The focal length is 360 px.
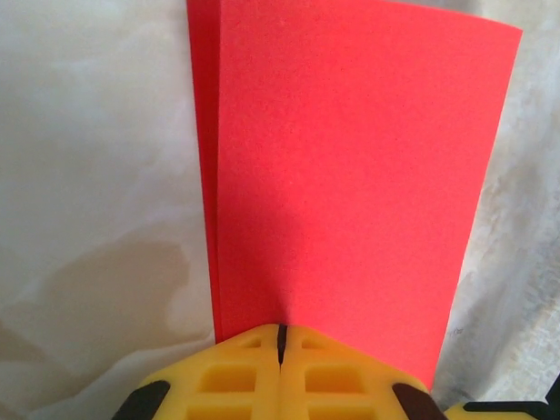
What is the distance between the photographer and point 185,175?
63 millimetres

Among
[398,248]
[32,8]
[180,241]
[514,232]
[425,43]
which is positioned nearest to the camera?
[32,8]

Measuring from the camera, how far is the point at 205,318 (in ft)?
0.24

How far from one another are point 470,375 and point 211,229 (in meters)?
0.18

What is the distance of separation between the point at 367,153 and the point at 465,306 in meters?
0.11

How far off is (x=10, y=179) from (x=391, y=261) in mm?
97

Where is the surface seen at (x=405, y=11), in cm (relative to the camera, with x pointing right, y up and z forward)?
(2.8, 4.4, 7.9)

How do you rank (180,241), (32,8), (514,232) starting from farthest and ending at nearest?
(514,232) > (180,241) > (32,8)

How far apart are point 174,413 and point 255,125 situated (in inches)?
2.02

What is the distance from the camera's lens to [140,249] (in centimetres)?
6.2

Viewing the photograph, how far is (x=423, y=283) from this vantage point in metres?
0.13

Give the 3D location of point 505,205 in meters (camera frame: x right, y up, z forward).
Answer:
(0.099, 0.002, 0.156)

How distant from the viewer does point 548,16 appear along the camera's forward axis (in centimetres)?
13.5

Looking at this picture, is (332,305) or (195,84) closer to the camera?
(195,84)

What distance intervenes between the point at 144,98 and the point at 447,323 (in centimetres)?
14.7

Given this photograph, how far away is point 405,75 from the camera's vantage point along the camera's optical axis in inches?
3.41

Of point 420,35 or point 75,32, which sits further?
point 420,35

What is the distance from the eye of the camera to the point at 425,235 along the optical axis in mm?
119

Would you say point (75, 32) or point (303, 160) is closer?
point (75, 32)

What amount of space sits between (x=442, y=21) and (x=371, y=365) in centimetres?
8.1

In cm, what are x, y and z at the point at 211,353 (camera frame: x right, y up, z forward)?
(-1.4, -3.0, 7.4)

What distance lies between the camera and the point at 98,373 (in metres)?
0.06

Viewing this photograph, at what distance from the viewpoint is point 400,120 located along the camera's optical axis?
0.09m
